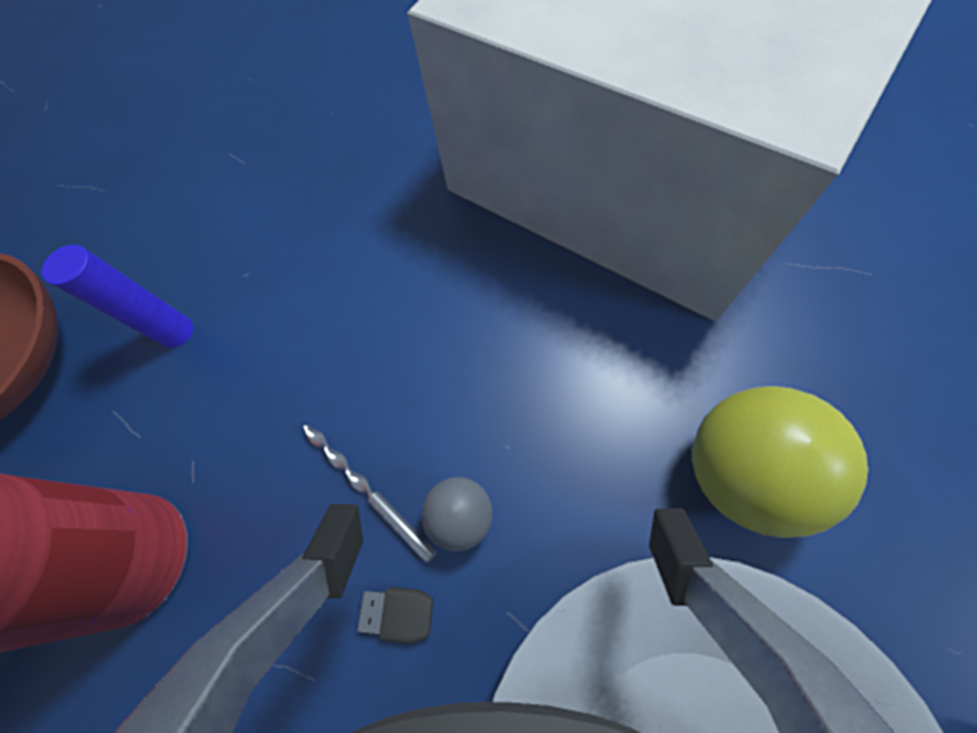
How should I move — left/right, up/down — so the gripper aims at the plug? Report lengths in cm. That's 4.0 centimeters left and 5.9 centimeters down.
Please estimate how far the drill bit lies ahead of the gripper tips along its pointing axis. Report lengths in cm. Roughly 4.8 centimeters.
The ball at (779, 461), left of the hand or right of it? That's right.
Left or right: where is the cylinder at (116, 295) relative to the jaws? Going by the photo, left.
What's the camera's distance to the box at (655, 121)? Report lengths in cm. That's 15.1 centimeters.
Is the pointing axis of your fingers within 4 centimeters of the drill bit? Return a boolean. false
